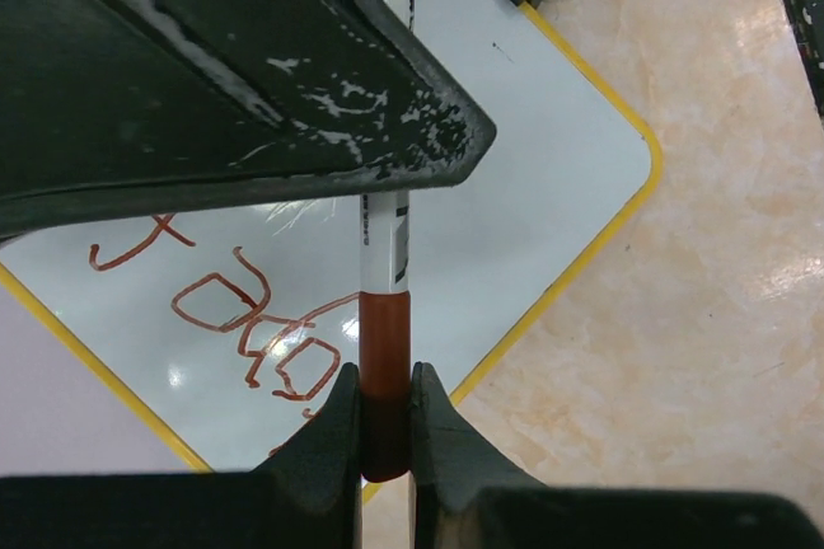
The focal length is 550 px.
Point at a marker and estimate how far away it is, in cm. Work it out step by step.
Location: (384, 209)
Edges: (359, 337), (410, 337)
Size in pixels = 410 - 359 = 51 px
Actual size ≈ 1.0 cm
Depth = focal length * actual size / size in pixels = 550 * 1.0 / 51 = 10.8 cm
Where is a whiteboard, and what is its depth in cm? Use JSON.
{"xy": [197, 301], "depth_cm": 25.0}
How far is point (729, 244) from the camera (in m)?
0.315
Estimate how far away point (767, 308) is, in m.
0.321
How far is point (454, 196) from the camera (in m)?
0.270
